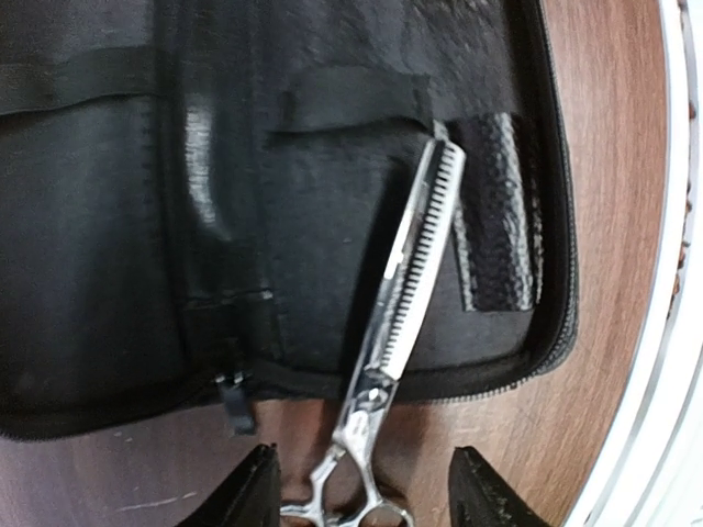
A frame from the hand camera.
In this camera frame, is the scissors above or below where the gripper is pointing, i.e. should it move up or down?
Up
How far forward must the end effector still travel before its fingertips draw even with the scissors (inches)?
0.9 in
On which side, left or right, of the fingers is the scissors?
Right
